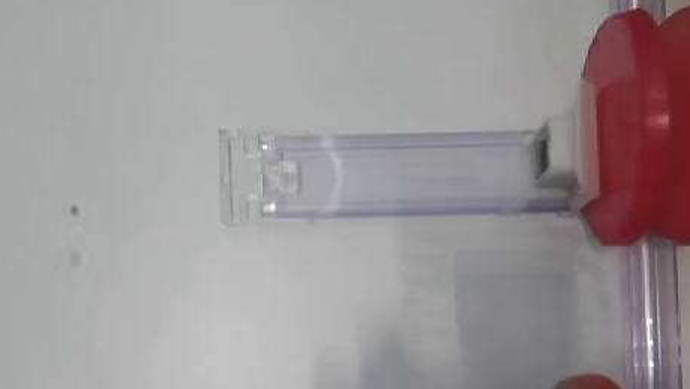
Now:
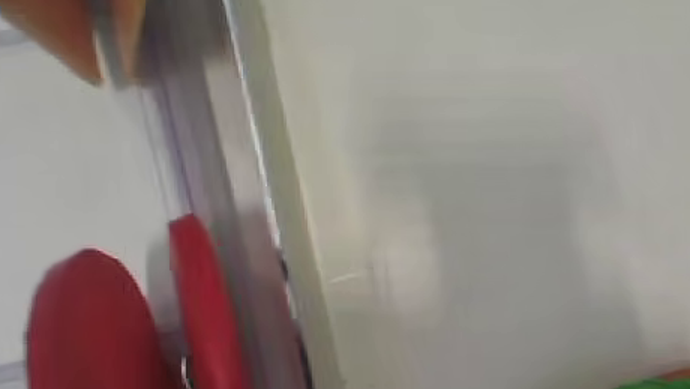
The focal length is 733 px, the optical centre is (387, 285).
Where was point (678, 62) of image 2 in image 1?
out of view
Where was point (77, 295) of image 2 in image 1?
[632, 41]
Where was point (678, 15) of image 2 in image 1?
out of view
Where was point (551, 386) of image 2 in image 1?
out of view
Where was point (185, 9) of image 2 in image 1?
out of view
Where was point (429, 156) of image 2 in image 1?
out of view
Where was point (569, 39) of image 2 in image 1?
out of view
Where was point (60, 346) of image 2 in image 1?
[643, 60]
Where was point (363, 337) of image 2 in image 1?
out of view
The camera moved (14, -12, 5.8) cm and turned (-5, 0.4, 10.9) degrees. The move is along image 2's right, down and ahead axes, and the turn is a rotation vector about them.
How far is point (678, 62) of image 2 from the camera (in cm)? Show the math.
Same point in image 1: out of view, so can't triangulate
Depth by eye ≈ 24.8 cm
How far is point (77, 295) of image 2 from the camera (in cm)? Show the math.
Same point in image 1: (632, 41)
Lens distortion: small
Corrected for the turn = (632, 41) rotated by (5, -0.4, -10.9) degrees = (577, -75)
Disparity in x = 577 − 77 = 500 px
Pixels from centre = 577 − 387 = 190 px
Depth = (focal length × move right − pixels from centre × move ahead) / disparity = (733 × 14 − 190 × 5.8) / 500 = (10262 − 1102) / 500 = 9160 / 500 = 18.3 cm
